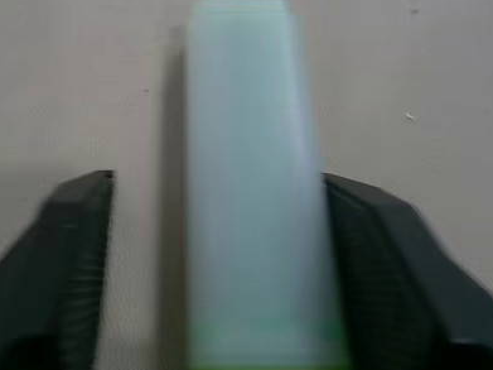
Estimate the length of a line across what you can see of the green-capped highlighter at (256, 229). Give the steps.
Physical size ≈ 2.4 cm
Opposite edges: (188, 232), (327, 227)
Size in the image = √((327 - 188)² + (232 - 227)²) = 139 px
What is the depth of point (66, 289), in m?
0.067
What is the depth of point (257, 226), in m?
0.086
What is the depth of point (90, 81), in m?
0.117
